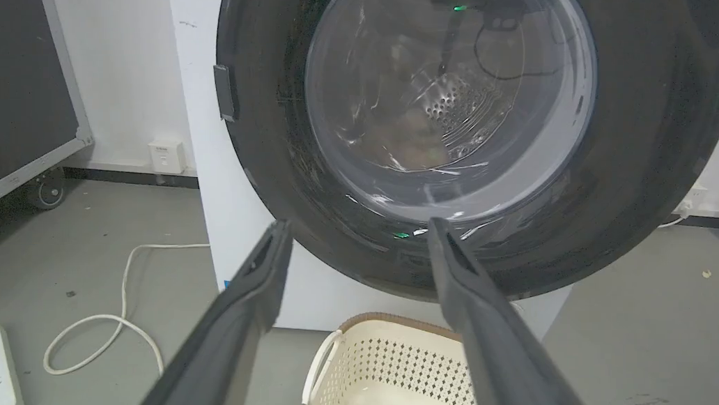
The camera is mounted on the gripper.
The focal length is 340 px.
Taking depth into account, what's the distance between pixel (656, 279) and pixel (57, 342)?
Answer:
Around 140.9cm.
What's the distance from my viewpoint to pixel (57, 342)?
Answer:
It's roughly 62.8cm from the lens.
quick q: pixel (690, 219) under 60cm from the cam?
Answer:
No
